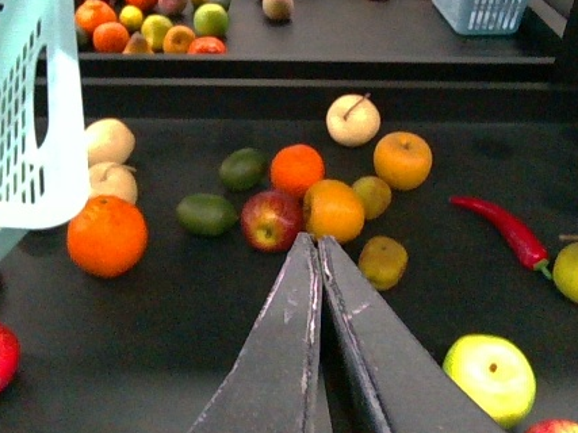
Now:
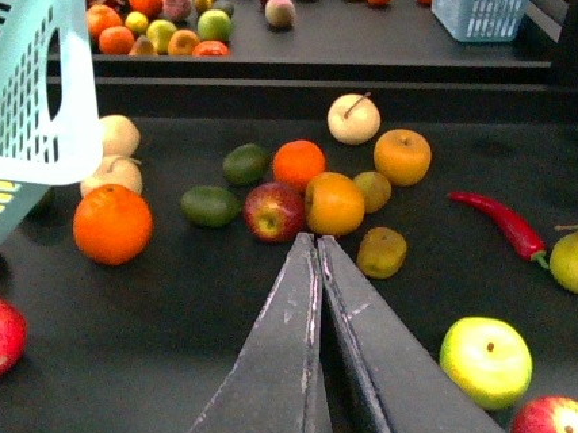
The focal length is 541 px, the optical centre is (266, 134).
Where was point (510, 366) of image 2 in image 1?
[514, 387]
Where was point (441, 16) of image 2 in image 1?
[442, 8]
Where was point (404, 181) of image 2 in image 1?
[404, 186]
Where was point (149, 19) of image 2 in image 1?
[144, 13]
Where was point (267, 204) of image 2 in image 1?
[265, 214]
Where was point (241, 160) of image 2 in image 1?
[238, 165]
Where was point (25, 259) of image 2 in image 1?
[17, 271]
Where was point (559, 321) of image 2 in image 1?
[563, 334]
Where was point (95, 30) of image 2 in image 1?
[88, 26]
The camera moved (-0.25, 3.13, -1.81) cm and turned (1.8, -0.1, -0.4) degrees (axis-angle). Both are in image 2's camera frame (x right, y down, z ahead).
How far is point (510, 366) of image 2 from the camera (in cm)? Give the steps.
Same point in image 1: (514, 387)
Lens distortion: small
Without the rotation = (514, 387) rotated by (-1.8, 0.1, 0.4) degrees = (517, 410)
Disparity in y = 410 − 366 = 44 px
Pixels from centre = 410 − 134 = 276 px
Depth = (focal length × move down − pixels from centre × move ahead) ÷ disparity = (541 × 3.13 − 276 × (-1.81)) ÷ 44 = (1693.33 − (-499.56)) ÷ 44 = 2192.89 ÷ 44 = 49.8 cm
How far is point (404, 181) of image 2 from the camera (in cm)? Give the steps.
Same point in image 1: (404, 186)
Lens distortion: small
Without the rotation = (404, 186) rotated by (-1.8, 0.1, 0.4) degrees = (405, 204)
Disparity in y = 204 − 181 = 23 px
Pixels from centre = 204 − 134 = 70 px
Depth = (focal length × move down − pixels from centre × move ahead) ÷ disparity = (541 × 3.13 − 70 × (-1.81)) ÷ 23 = (1693.33 − (-126.7)) ÷ 23 = 1820.03 ÷ 23 = 79.1 cm
